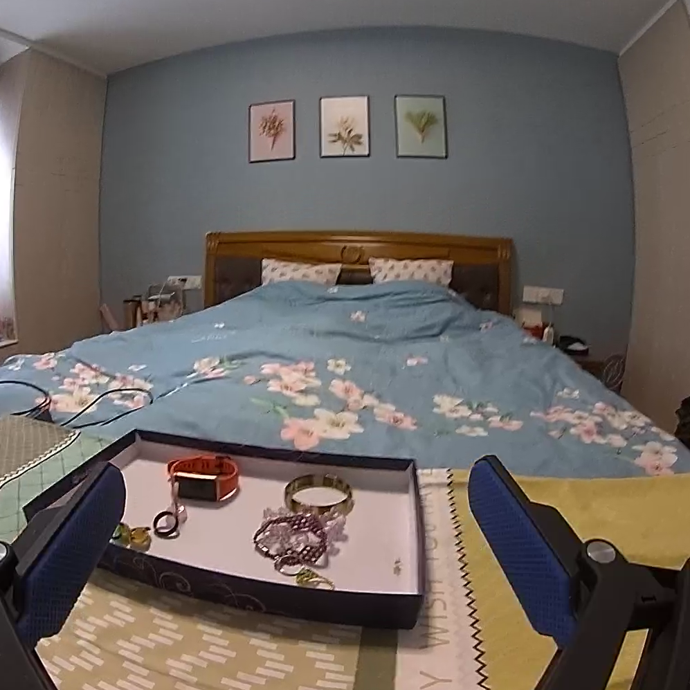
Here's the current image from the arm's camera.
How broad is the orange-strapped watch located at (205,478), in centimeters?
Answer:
That'd be about 6.2cm.
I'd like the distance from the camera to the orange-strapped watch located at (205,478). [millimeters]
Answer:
Its depth is about 354mm.
